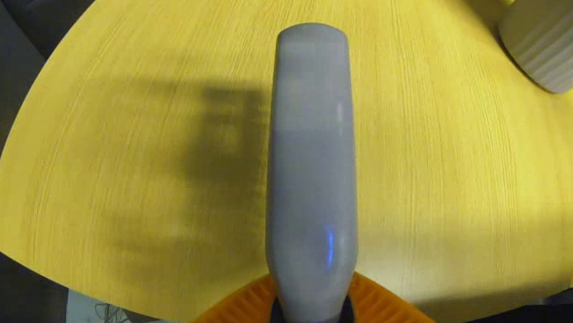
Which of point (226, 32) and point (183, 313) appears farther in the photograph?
point (226, 32)

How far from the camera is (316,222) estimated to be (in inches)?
3.90

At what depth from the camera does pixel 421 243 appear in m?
0.19

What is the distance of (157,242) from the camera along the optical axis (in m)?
0.18

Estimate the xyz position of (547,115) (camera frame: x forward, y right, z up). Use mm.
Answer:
(245, 319, 58)

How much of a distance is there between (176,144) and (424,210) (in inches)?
7.66

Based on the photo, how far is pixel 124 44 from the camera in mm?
235

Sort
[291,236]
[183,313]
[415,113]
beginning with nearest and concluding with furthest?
[291,236], [183,313], [415,113]

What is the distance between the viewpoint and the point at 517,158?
0.22 metres

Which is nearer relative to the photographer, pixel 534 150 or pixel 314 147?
pixel 314 147

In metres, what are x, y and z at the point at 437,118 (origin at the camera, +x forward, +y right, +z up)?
(0.227, 0.132, 0.042)

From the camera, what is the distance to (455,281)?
0.18 metres

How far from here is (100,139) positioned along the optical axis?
0.20 metres

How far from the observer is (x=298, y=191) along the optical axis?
10.3cm

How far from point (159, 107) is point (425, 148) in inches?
8.66

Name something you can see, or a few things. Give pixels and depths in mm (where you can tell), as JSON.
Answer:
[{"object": "white ribbed garbage bin", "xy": [572, 37]}, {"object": "broom", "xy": [312, 174], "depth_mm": 104}, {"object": "bench", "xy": [460, 174], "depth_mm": 210}]

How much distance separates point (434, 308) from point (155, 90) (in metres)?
0.30

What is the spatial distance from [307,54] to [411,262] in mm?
174
